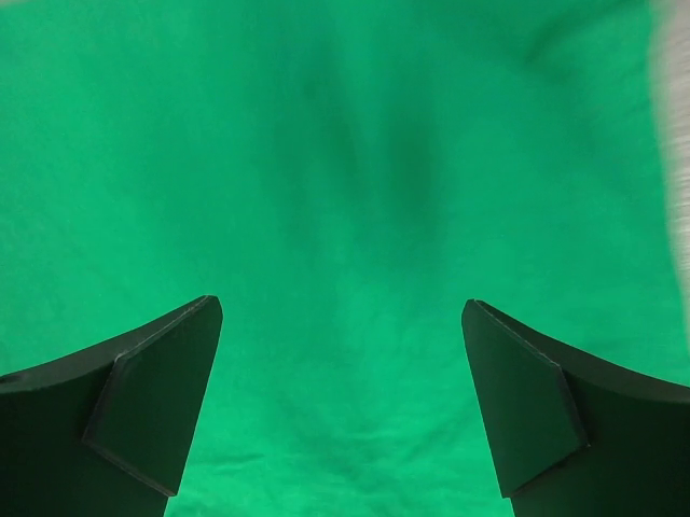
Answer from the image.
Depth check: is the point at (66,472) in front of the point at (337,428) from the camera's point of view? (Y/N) Y
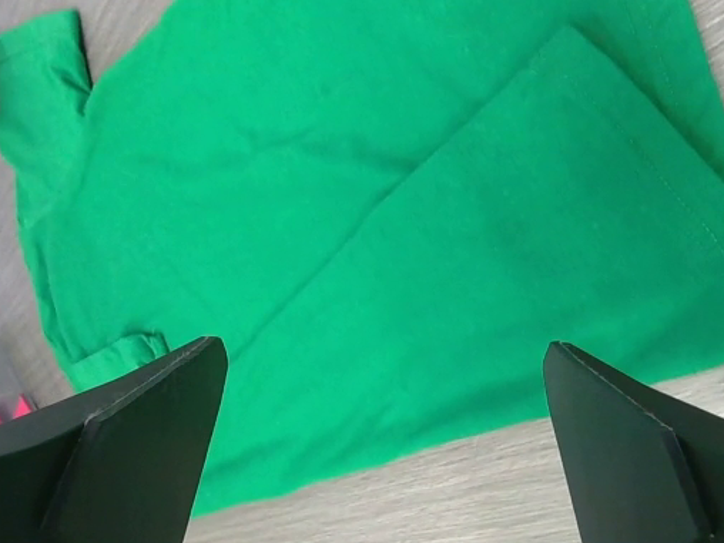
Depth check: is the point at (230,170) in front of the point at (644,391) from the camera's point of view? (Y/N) N
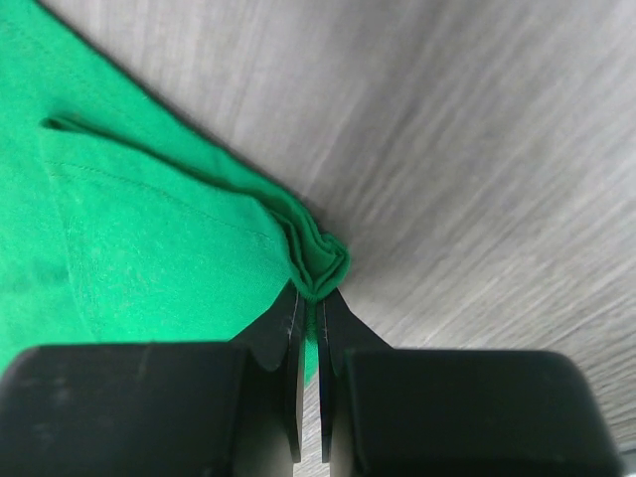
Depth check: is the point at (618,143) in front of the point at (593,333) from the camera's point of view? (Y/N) Y
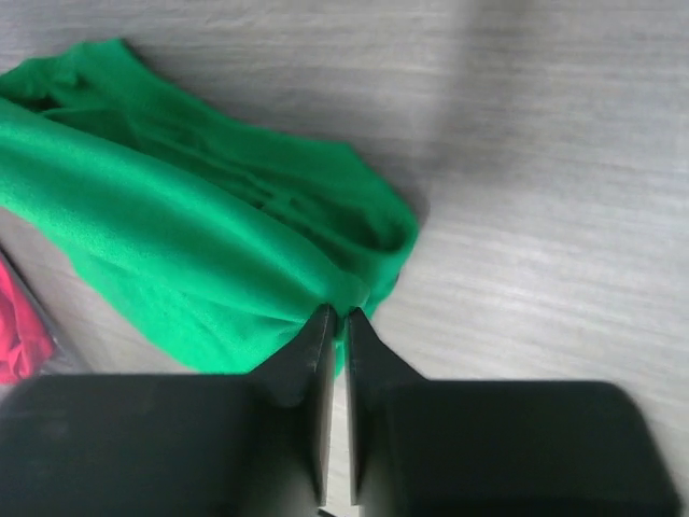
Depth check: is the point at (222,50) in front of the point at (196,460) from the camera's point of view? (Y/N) N
